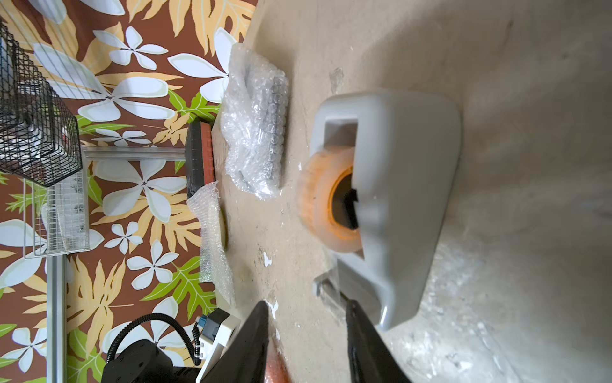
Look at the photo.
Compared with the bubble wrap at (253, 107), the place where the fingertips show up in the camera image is lower.
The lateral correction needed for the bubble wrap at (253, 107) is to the left.
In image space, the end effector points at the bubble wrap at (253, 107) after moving up.
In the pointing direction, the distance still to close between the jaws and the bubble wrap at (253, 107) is 16.9 cm.
